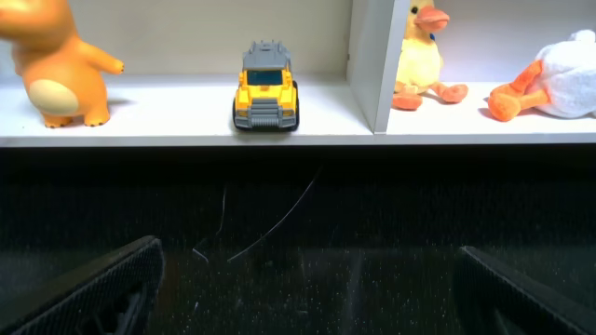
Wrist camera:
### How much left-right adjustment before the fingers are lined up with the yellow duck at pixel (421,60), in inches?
5.0 in right

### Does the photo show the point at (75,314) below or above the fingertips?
below

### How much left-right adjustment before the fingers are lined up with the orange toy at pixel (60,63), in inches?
8.7 in left

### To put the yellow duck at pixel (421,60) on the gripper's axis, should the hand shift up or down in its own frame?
up

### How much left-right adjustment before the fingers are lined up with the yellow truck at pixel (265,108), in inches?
1.4 in left

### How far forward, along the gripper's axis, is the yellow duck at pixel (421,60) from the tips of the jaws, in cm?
29.4 cm

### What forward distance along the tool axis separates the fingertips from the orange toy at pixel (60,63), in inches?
7.9 in

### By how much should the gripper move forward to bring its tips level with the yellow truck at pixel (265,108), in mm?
191 mm

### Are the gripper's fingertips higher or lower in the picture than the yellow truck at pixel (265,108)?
lower

